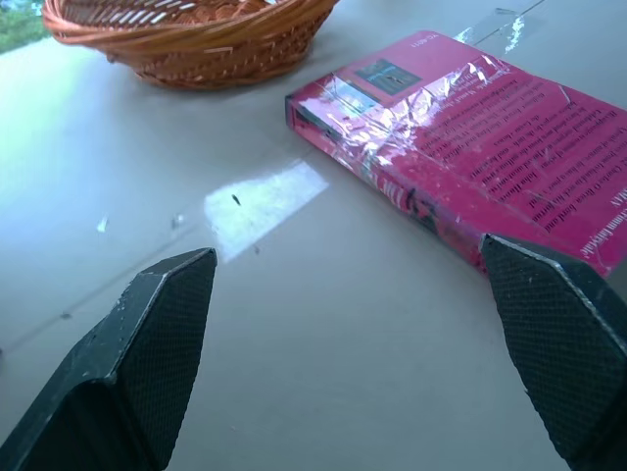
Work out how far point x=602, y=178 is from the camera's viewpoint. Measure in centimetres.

18.6 centimetres

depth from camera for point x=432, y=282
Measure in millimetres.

186 millimetres

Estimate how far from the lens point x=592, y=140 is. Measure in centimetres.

20.3 centimetres

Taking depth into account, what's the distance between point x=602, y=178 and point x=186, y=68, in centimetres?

26.9 centimetres

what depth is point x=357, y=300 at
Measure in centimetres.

18.2 centimetres

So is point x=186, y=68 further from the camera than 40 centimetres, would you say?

No

